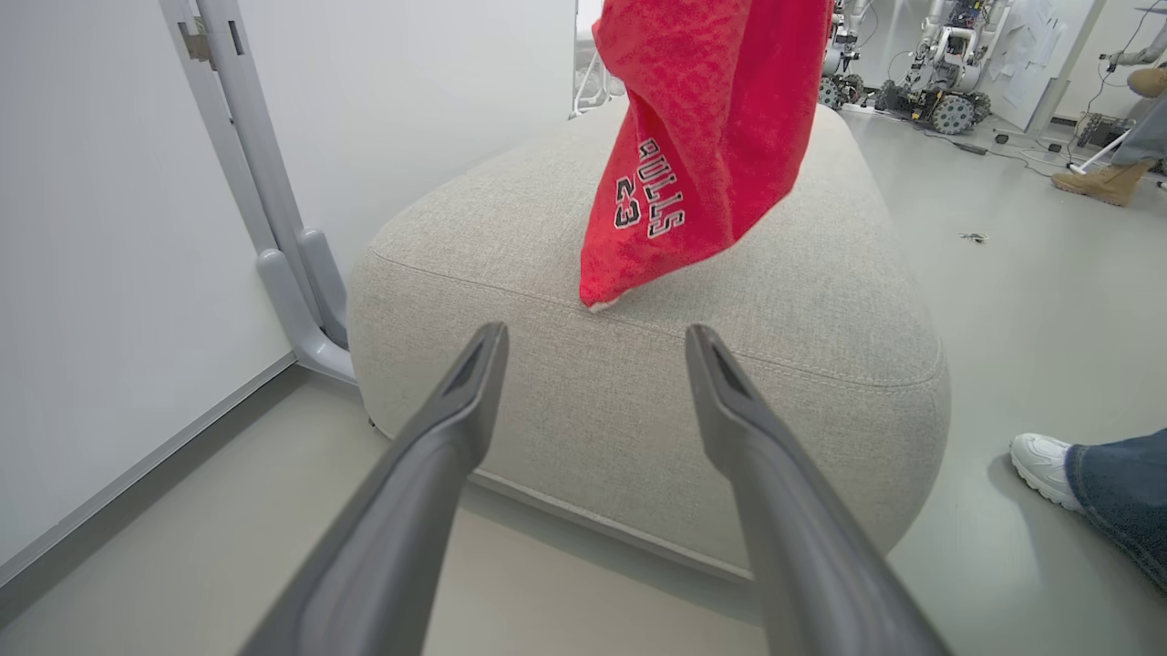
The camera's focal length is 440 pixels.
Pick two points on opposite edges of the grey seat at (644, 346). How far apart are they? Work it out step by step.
Real span ~ 52.8 cm
Edge pixels: (351, 352), (940, 340)
Span in the image = sqrt((940 - 351)**2 + (352 - 340)**2) = 589 px
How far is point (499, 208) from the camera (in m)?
0.436
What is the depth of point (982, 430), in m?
0.686
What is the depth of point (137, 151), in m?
0.421
